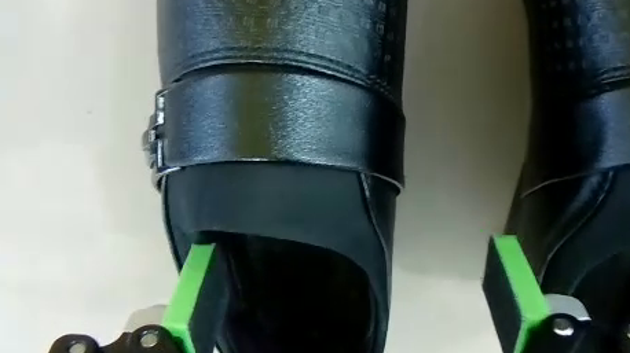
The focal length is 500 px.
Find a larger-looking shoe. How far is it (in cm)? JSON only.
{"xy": [275, 142], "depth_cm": 11.8}
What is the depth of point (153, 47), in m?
0.196
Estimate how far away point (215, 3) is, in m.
0.124
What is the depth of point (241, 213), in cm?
11.5
